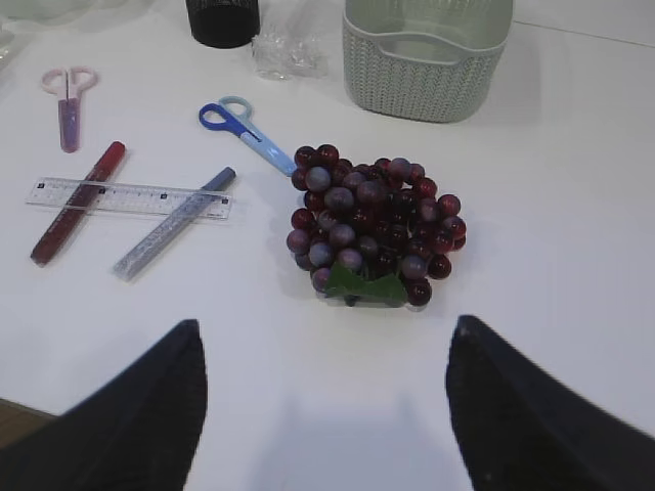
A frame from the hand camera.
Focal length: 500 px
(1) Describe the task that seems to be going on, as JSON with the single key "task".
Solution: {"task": "reaching toward a bunch of grapes, perhaps to pick it up"}
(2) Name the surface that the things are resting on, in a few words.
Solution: A white tabletop
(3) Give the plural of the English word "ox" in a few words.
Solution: The plural is "oxen"
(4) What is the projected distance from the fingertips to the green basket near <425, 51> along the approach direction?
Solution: 37.6 centimeters
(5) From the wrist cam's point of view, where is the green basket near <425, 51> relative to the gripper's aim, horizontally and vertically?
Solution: 9.8 centimeters to the right; 2.8 centimeters up
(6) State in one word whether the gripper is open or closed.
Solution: Open
